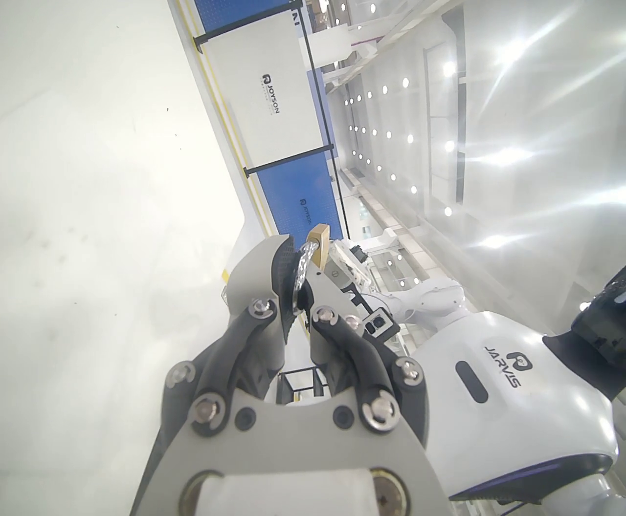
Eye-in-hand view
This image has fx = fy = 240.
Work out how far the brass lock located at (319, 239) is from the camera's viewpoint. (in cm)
approx. 15.4 cm
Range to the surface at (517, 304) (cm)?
approx. 387.4 cm
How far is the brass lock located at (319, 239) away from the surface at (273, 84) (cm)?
approx. 288.8 cm
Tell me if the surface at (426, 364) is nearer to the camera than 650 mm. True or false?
true
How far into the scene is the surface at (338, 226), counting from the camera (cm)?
approx. 318.4 cm
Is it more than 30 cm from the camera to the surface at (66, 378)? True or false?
false
